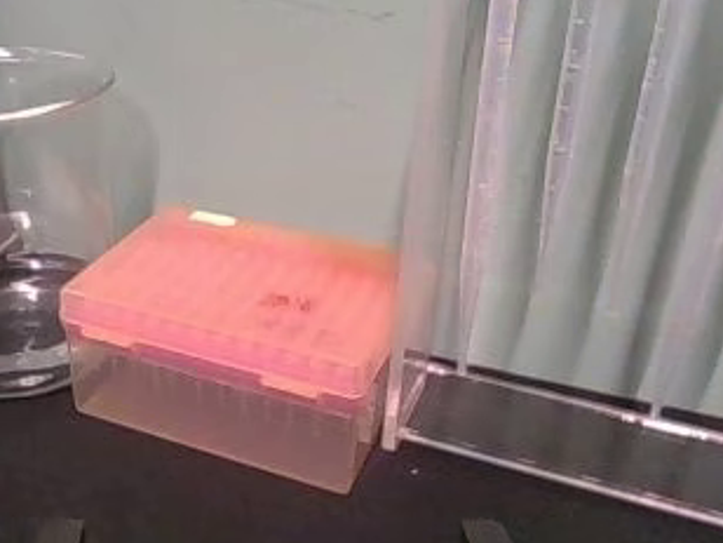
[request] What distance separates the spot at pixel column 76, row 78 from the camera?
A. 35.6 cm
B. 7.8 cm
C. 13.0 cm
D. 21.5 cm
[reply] A
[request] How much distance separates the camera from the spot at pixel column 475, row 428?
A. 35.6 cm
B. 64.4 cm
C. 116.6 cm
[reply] A
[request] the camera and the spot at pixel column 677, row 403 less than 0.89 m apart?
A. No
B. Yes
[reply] B
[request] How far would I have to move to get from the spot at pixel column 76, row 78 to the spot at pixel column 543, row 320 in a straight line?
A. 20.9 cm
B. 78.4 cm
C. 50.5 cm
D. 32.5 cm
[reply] A
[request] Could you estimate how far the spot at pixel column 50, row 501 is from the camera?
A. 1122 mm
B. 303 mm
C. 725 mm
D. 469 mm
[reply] B
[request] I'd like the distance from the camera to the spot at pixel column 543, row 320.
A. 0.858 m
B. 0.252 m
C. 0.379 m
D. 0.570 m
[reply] C
